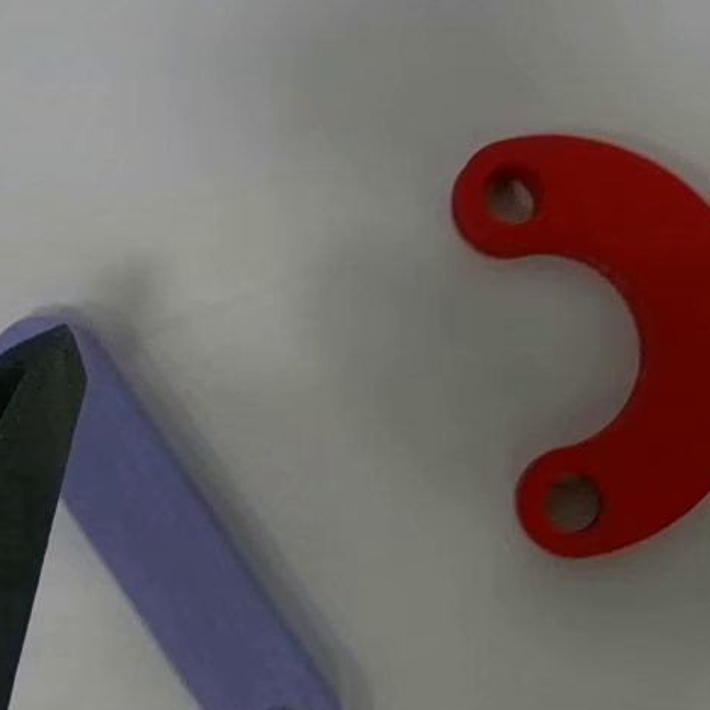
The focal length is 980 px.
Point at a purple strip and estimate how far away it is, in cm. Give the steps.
Location: (182, 571)
Edge pixels: (117, 582), (215, 517)
Size in pixels = sqrt((215 - 117)**2 + (582 - 517)**2) = 118 px
Real size ~ 1.9 cm
Depth = focal length * real size / size in pixels = 980 * 1.9 / 118 = 15.8 cm
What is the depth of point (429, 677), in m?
0.160
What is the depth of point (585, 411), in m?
0.162
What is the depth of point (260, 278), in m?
0.165
